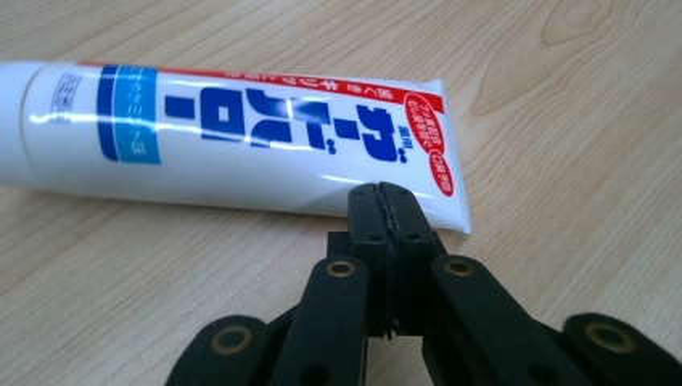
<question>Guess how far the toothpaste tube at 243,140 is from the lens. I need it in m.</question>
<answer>I'd say 0.099 metres.</answer>
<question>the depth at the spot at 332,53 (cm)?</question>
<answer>It's about 15.0 centimetres away.</answer>
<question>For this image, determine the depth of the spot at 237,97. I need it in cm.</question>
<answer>Around 10.2 centimetres.</answer>
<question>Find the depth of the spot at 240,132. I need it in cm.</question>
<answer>Somewhere near 9.9 centimetres.</answer>
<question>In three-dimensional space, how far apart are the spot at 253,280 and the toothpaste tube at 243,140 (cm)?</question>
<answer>About 4.6 centimetres, straight-line.</answer>
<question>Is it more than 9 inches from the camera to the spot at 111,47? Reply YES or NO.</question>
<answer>NO</answer>
